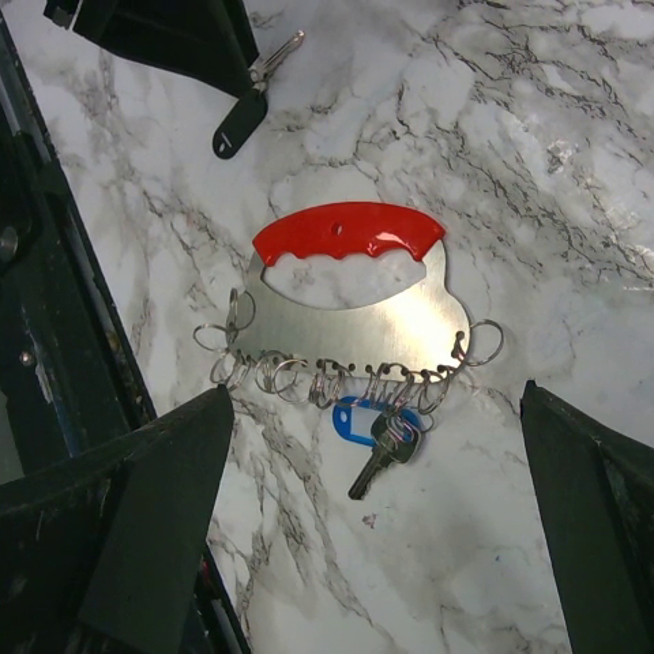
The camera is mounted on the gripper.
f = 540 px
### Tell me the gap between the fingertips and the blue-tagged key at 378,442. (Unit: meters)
It's 0.110 m.

